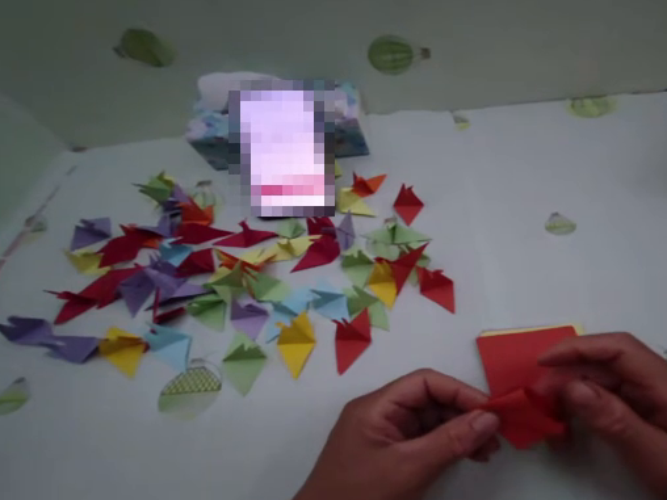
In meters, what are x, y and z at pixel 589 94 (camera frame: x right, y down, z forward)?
(0.313, -0.256, 0.460)

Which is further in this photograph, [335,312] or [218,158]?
[218,158]

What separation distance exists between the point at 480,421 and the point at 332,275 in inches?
8.02

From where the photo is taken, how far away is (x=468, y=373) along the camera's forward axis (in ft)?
0.856

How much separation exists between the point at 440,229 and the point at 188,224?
246 millimetres

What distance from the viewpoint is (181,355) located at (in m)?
0.343

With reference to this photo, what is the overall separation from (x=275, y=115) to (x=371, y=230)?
6.86 inches

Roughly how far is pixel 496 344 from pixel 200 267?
27.2 centimetres

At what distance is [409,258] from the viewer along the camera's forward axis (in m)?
0.333

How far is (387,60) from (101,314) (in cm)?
42.3

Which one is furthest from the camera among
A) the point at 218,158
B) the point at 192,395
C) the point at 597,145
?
the point at 218,158

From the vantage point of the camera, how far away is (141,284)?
39.5 cm

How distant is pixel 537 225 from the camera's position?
0.340 meters

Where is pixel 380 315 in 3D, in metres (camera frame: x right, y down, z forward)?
(0.038, 0.068, 0.317)

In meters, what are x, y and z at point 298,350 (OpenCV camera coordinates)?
(-0.024, 0.101, 0.318)

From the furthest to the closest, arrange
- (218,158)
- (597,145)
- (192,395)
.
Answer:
(218,158) > (597,145) > (192,395)

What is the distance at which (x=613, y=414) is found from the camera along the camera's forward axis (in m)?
0.155

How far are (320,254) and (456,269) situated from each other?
4.87 inches

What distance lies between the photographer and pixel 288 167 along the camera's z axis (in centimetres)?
42.4

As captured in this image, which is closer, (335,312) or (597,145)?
(335,312)

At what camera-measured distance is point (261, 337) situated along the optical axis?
336 millimetres

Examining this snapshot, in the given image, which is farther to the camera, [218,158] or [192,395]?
[218,158]

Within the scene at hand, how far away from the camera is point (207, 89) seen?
1.528 feet
